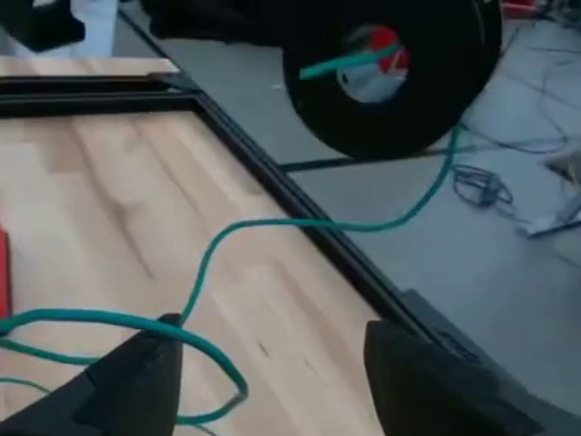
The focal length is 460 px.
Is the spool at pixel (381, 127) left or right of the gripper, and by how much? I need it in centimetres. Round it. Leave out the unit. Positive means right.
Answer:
+4
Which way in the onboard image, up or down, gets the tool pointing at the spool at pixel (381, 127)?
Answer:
up
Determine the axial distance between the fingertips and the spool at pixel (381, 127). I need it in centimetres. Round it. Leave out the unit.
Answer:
7
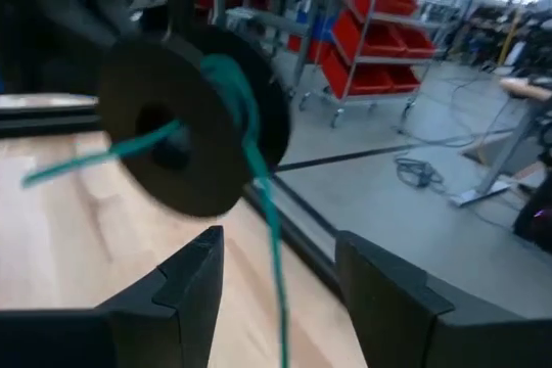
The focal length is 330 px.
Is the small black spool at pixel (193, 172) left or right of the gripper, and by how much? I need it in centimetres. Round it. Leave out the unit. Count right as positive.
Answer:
-3
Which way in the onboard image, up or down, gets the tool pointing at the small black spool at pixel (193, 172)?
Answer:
up
